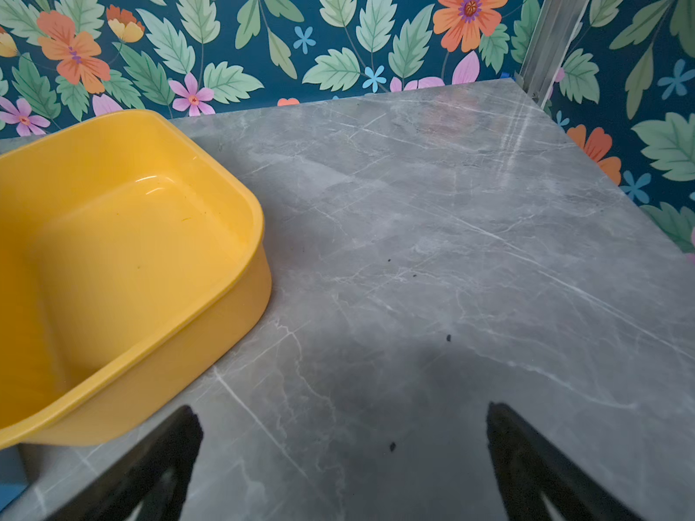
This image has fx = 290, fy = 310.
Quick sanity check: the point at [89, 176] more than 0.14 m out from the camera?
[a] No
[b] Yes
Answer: b
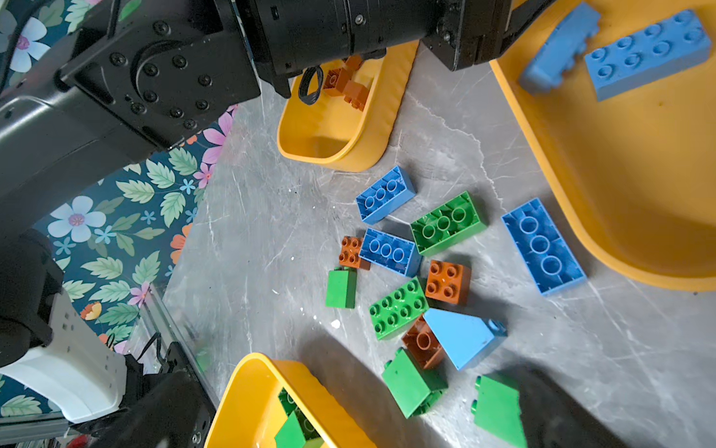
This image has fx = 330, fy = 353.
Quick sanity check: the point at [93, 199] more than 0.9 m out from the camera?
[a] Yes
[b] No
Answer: b
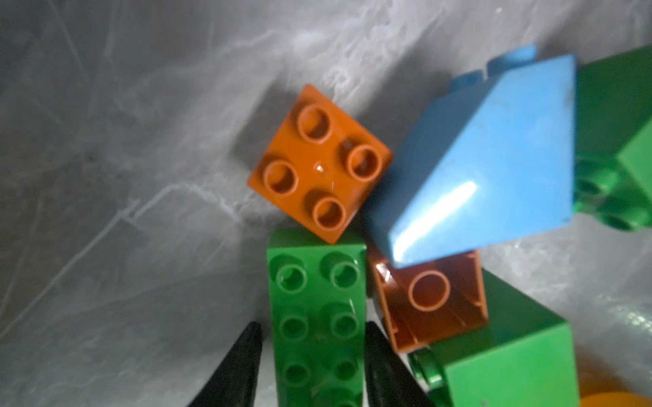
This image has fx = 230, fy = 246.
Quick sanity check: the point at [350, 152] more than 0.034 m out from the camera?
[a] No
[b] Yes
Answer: b
